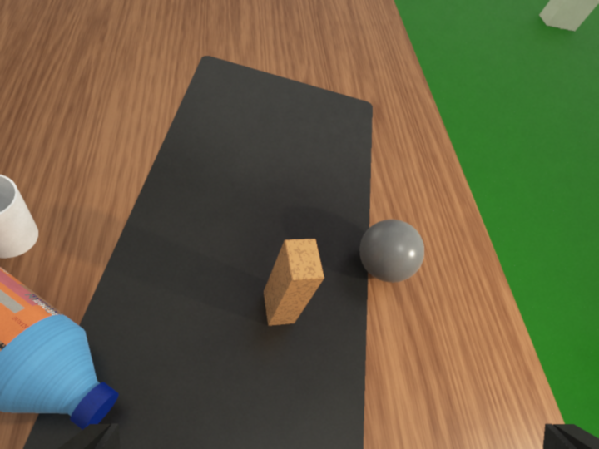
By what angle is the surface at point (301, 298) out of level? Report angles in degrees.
90°

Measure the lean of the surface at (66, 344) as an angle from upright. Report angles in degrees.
43°

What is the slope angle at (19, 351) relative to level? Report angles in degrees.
3°

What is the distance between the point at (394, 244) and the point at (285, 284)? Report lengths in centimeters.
13.2 cm

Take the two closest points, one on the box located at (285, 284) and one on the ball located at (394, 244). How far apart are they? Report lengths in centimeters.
7.8 cm

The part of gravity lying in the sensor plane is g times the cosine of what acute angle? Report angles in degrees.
54°

